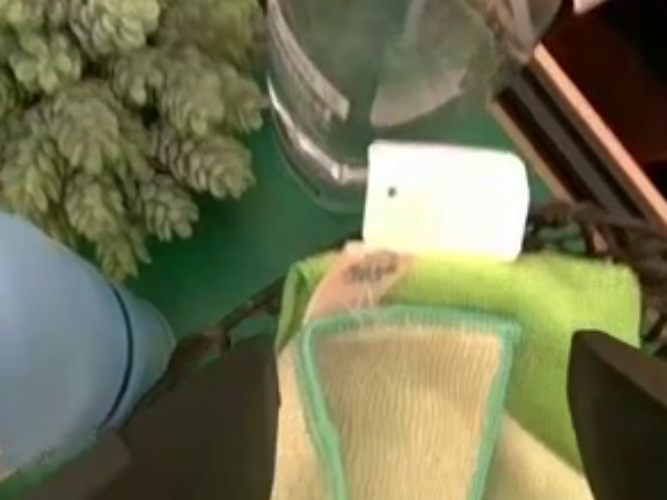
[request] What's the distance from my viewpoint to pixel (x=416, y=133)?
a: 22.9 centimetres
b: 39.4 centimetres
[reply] a
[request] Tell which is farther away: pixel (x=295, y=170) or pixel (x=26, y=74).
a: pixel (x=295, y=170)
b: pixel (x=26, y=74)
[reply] a
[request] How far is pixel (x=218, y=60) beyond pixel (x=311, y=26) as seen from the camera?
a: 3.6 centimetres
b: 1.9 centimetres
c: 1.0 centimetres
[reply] a
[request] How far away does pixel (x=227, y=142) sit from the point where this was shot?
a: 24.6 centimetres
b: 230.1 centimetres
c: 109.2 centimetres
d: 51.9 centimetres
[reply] a
